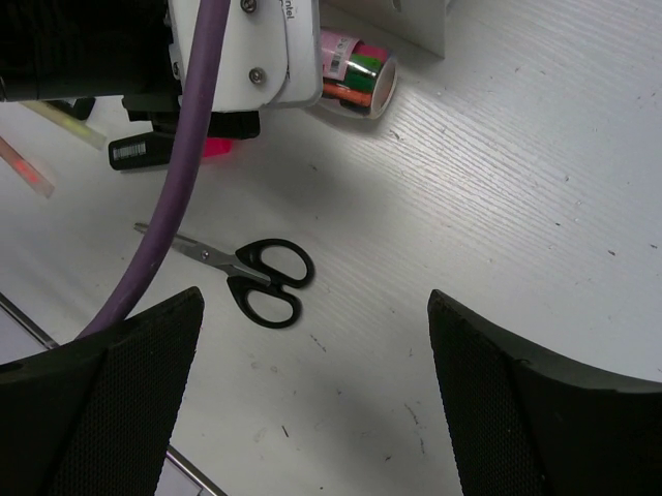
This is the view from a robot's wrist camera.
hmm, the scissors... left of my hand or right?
left
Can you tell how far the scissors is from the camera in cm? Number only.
29.9
